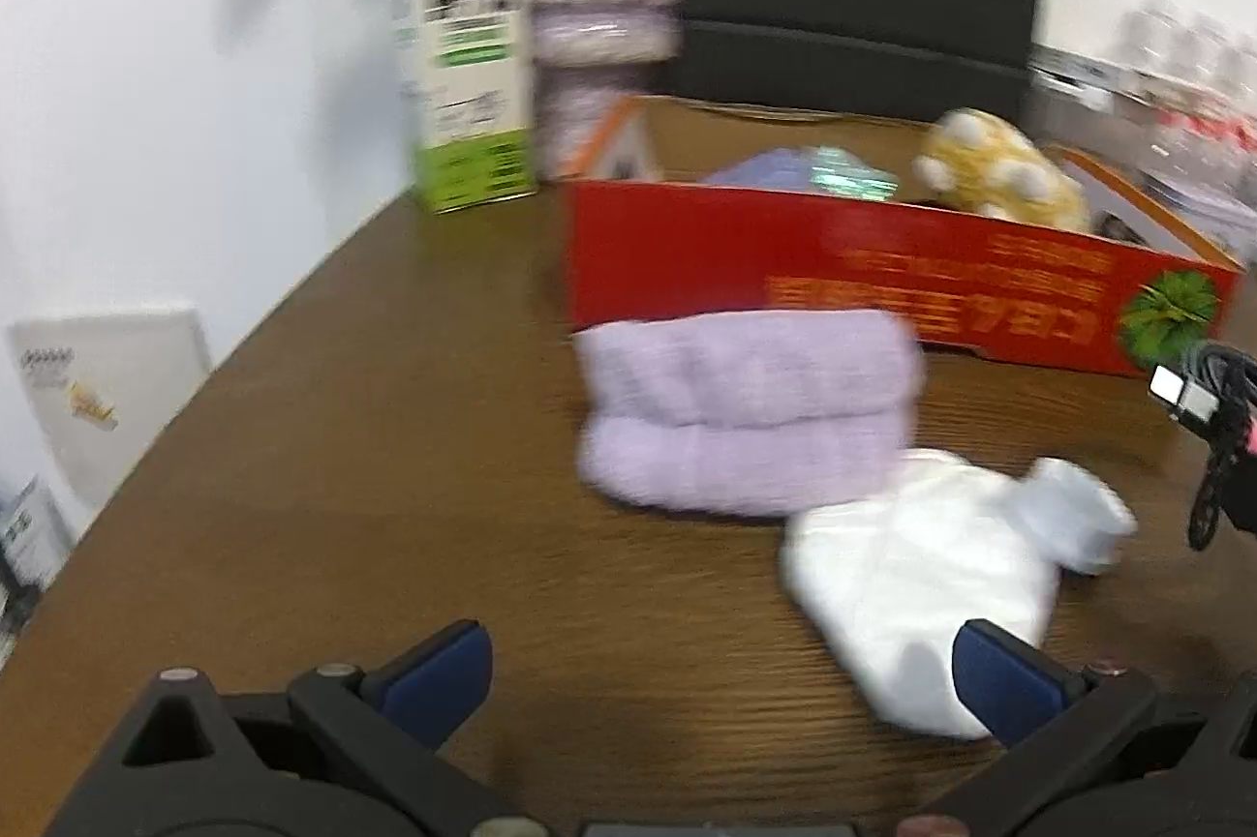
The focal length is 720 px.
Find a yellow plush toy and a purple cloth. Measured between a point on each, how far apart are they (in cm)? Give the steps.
Yellow plush toy: pixel (977, 159), depth ~ 33.3 cm
Purple cloth: pixel (788, 469), depth ~ 20.6 cm
Difference in the image plane ~ 19.0 cm
Depth difference = 33.3 - 20.6 = 12.7 cm
Distance = sqrt(difference in the image plane**2 + depth difference**2) = sqrt(19.0**2 + 12.7**2) = 22.9 cm
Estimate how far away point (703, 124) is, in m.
0.460
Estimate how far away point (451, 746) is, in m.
0.152
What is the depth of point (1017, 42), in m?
0.421
